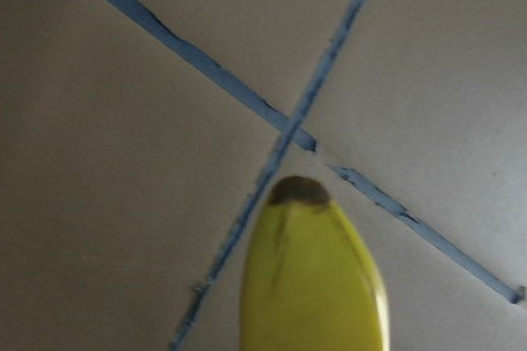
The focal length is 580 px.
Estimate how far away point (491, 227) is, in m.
0.491
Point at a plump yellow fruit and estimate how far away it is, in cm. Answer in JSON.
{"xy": [314, 298], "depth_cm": 16.6}
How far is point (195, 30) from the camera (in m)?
0.322
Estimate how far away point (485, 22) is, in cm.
45.4
